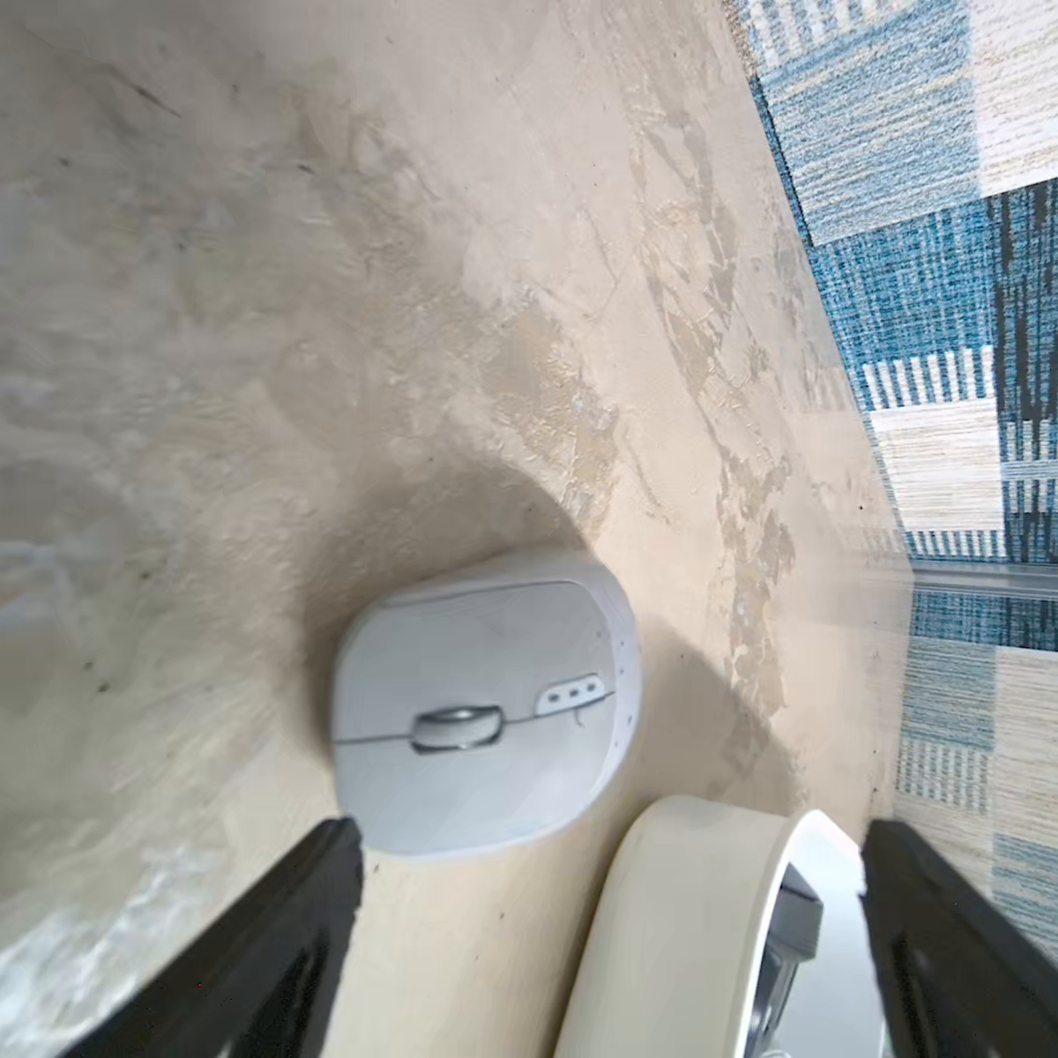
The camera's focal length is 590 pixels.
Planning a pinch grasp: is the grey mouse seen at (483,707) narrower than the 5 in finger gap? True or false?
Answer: True.
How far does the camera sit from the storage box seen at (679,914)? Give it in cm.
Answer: Roughly 18.4 cm from the viewpoint.
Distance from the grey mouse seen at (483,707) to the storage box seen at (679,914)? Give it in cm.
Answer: I get 10.9 cm.
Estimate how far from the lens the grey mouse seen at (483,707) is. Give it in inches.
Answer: Looks like 4.9 in.
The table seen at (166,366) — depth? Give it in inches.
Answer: 4.1 in from the camera.
